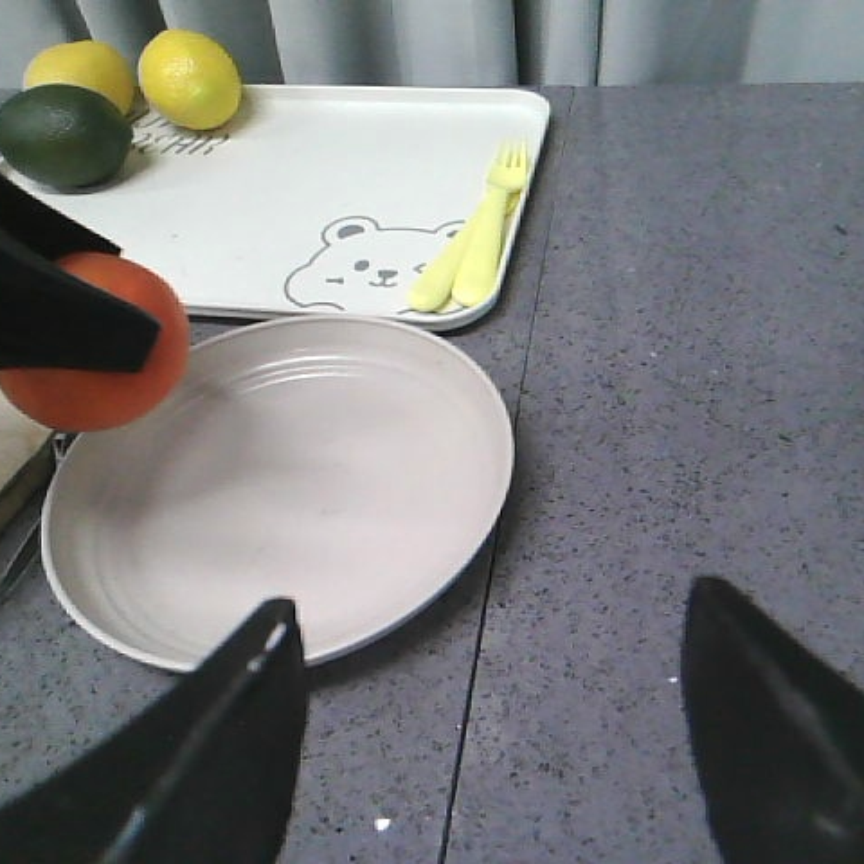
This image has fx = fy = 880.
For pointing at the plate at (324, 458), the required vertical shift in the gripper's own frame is down.
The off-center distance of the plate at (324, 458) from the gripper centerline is 8 centimeters to the left.
